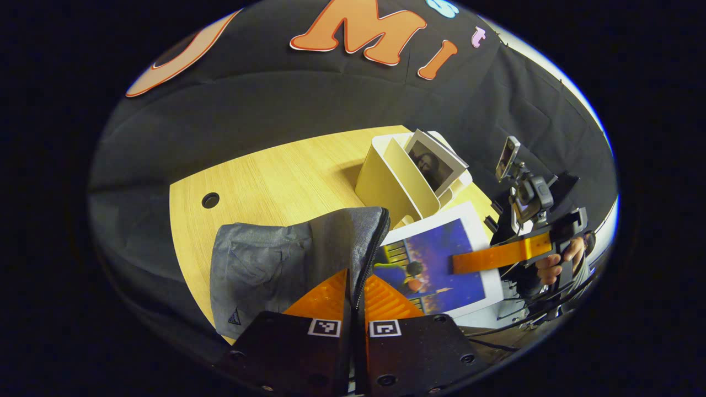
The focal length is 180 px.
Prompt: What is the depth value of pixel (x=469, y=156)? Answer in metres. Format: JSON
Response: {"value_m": 1.087}

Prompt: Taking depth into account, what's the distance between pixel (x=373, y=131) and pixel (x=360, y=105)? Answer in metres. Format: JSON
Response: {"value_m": 0.220}

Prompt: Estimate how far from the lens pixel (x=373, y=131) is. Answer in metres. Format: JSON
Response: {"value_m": 0.791}

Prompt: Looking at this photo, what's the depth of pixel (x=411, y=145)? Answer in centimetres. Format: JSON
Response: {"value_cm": 43.4}

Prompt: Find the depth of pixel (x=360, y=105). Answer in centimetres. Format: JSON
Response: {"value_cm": 58.7}

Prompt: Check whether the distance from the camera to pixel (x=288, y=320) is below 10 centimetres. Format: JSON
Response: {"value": true}

